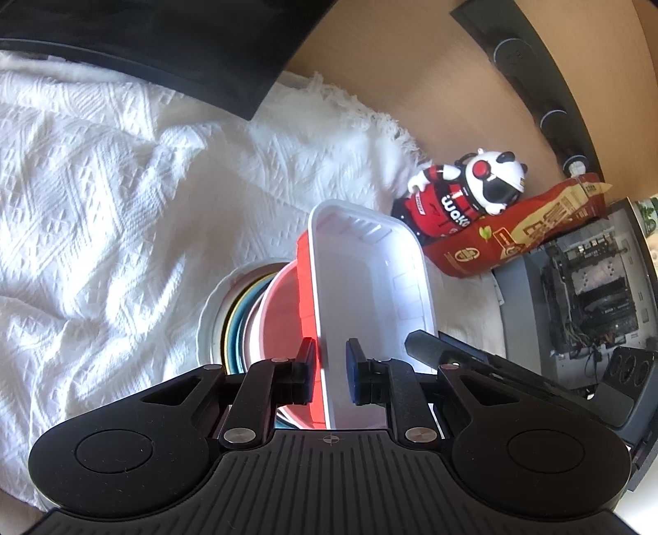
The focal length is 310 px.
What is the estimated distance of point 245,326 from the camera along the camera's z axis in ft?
0.761

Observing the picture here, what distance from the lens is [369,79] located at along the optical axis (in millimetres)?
376

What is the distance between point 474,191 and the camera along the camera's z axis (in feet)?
1.342

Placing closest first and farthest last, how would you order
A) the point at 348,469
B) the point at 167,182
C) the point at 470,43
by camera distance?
the point at 348,469, the point at 167,182, the point at 470,43

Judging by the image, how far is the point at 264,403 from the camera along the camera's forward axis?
0.073 metres

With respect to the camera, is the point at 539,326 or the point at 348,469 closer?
the point at 348,469

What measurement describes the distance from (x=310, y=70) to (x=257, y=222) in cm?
22.8

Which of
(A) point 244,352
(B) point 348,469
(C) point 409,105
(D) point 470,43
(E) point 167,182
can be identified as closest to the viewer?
(B) point 348,469

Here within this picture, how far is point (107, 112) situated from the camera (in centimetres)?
22.1

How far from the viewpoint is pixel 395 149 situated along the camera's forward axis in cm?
46.1

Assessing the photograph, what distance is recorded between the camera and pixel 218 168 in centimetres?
31.2

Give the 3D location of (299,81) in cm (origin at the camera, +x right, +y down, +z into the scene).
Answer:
(-3.8, -25.0, 34.9)

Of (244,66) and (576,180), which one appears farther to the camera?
(576,180)

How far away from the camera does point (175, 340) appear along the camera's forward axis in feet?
0.863

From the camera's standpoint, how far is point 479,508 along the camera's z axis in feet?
0.122

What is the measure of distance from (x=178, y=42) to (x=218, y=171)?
15.4 centimetres

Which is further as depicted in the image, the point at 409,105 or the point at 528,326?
the point at 528,326

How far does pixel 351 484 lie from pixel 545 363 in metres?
0.694

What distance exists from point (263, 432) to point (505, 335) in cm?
69.3

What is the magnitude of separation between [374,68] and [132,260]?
38.3 cm

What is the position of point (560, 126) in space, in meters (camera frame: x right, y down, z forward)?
(0.389, -0.244, 0.364)

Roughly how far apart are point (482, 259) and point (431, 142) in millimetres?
226

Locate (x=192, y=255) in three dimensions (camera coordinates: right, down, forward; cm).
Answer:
(-13.6, -1.7, 28.9)
